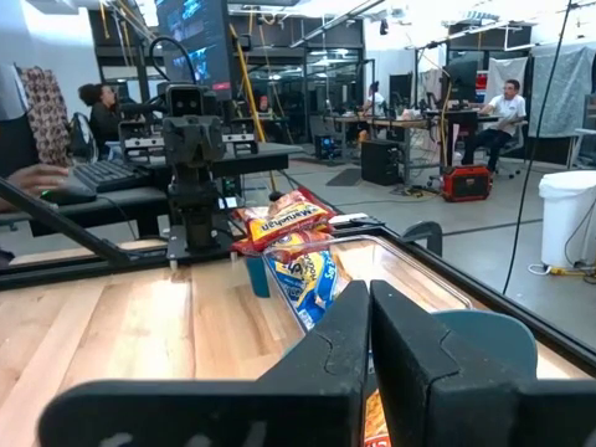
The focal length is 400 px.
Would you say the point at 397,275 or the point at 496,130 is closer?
the point at 397,275

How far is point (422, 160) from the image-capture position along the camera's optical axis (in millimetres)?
4938

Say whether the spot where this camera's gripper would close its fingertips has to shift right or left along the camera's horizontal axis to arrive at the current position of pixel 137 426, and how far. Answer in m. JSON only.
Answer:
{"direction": "left", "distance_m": 0.035}

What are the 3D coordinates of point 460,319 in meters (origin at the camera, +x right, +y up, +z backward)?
(0.128, -0.076, -0.306)

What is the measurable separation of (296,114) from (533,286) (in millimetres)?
4138

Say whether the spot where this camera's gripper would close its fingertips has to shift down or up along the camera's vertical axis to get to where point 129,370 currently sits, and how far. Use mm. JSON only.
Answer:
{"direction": "down", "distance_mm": 145}

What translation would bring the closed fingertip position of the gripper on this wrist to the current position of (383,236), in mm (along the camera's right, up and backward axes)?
(159, -8, -725)

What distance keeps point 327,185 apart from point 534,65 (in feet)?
11.370

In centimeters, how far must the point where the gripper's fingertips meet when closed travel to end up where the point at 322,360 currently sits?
4.7

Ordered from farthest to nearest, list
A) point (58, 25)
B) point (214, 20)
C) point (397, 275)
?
point (58, 25)
point (214, 20)
point (397, 275)

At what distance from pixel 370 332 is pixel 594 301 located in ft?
8.397

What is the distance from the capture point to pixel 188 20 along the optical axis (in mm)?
1212

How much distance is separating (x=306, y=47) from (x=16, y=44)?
3.182 meters

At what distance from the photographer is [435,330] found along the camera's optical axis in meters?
0.073

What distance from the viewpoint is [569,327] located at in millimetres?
1840

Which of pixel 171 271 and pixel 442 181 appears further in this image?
pixel 442 181

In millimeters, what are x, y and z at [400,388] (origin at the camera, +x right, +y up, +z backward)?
(20, -31, -75)

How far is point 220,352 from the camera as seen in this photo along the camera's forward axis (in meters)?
0.486

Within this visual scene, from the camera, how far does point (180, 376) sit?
446 mm

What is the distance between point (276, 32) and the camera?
5416 millimetres

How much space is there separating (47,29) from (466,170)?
15.267 feet

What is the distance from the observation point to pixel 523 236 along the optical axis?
10.036 ft

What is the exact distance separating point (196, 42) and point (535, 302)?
6.748 ft

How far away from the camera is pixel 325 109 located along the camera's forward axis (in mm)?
5617

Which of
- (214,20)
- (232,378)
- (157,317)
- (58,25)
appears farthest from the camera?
(58,25)

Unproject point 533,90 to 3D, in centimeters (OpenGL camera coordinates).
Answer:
(336.8, 191.2, -546.1)
